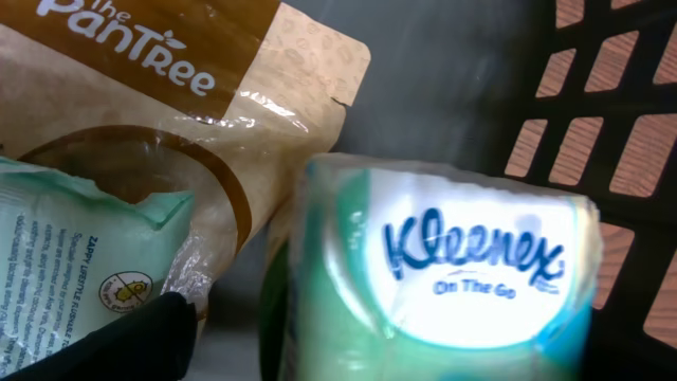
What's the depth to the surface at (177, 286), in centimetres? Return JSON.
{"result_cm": 12.6}

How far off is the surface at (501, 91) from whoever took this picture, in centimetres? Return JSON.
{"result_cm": 16.2}

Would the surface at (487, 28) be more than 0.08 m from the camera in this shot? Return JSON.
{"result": true}

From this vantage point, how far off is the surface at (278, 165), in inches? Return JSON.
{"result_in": 5.5}

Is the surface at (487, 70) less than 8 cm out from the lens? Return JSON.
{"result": false}

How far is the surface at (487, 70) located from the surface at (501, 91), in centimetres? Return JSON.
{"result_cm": 1.2}

